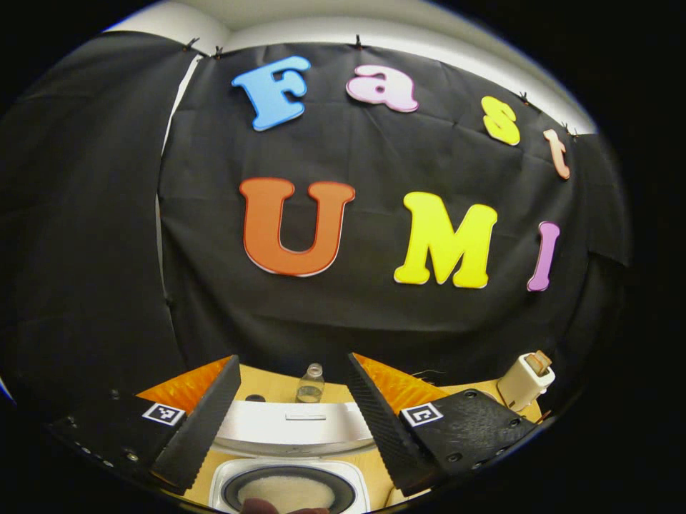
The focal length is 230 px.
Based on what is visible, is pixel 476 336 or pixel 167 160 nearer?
pixel 167 160

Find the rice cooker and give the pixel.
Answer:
[224,485]

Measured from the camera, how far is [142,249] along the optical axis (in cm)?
46.8

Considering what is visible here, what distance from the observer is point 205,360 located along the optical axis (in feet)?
2.104

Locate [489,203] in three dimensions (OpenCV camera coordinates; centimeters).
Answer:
(46.3, -18.5, 58.5)

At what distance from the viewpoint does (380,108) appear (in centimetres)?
54.2

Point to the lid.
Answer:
(291,428)

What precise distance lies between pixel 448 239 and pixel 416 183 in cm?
20.1

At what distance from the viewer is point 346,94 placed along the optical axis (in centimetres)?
53.3

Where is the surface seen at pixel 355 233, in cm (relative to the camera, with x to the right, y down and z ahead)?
(3.5, -7.0, 60.9)

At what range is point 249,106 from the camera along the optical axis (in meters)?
0.530

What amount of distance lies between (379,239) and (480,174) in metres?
0.415

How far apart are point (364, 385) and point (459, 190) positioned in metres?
0.657

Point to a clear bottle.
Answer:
[310, 385]

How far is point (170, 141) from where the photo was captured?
48.7cm

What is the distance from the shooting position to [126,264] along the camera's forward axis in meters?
0.415

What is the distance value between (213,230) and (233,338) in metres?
0.393

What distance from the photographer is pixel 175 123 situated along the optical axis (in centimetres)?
47.8
